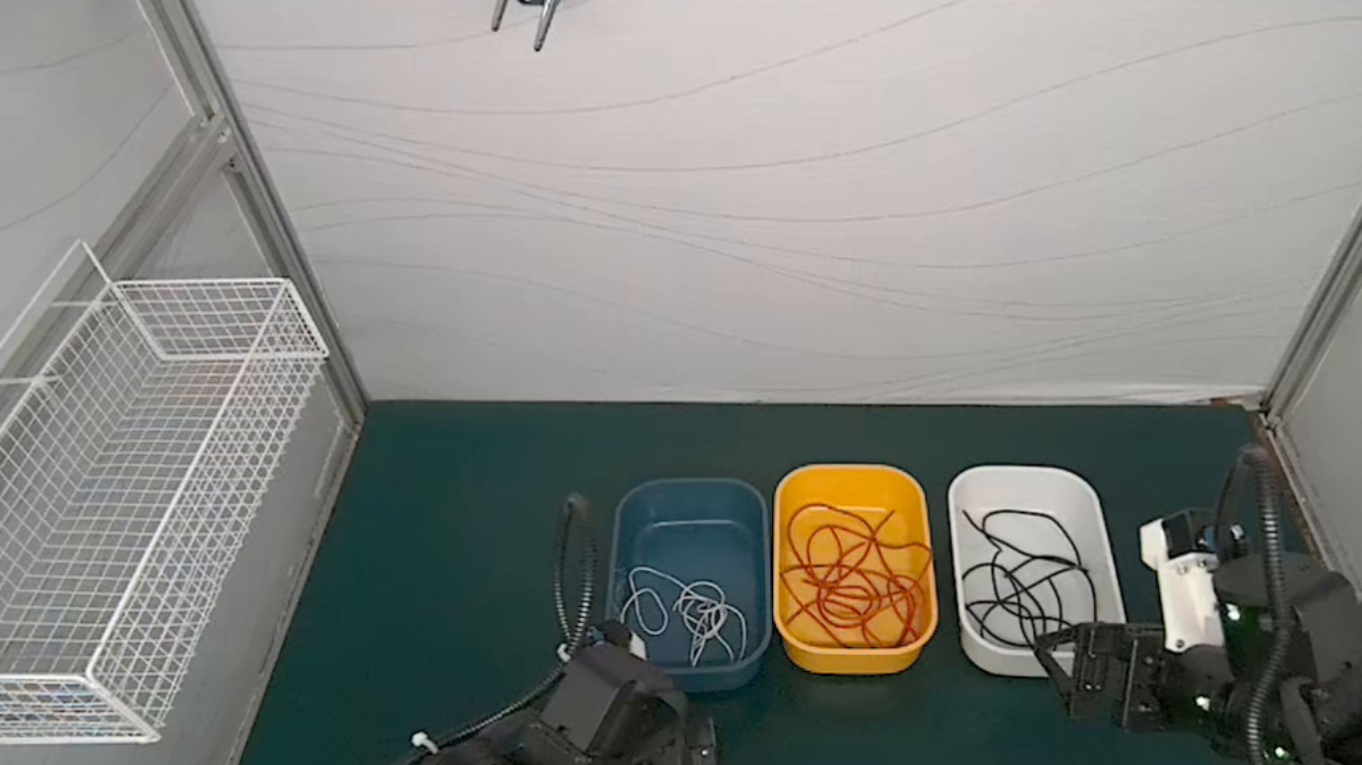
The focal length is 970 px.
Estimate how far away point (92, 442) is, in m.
0.744
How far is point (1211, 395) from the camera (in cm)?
126.2
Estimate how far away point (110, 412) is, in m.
0.769
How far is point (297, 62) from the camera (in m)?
0.916
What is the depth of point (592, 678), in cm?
58.9
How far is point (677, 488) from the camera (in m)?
1.068
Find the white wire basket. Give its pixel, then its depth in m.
(47, 568), 0.686 m
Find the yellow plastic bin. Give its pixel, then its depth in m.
(857, 548), 1.083 m
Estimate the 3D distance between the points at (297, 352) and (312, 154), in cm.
33.2
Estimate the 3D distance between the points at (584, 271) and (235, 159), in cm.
35.4
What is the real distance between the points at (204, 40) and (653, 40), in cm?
41.2
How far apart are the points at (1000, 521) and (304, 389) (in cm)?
72.2
